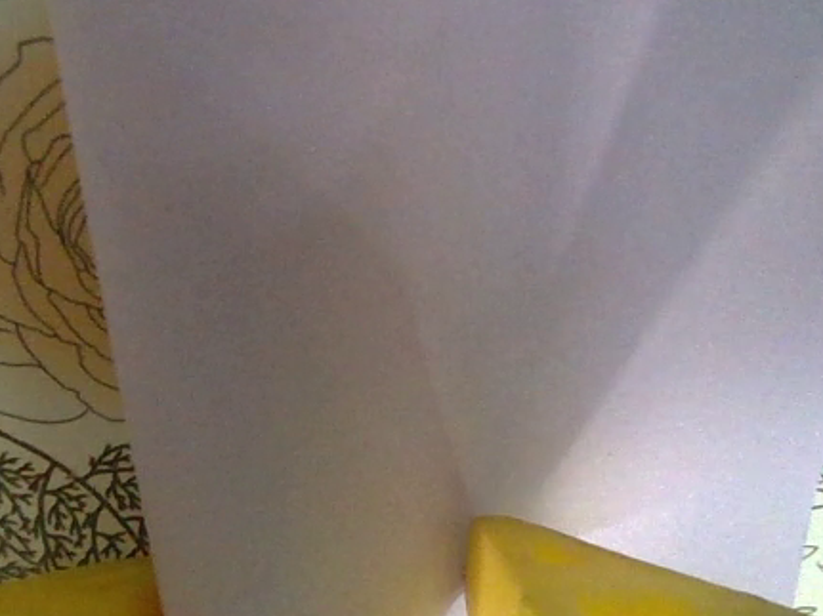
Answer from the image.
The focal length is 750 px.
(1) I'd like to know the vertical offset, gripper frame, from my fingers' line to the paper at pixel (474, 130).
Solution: up: 53 mm
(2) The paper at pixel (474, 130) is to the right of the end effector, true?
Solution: yes
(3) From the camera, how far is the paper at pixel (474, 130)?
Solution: roughly 75 mm
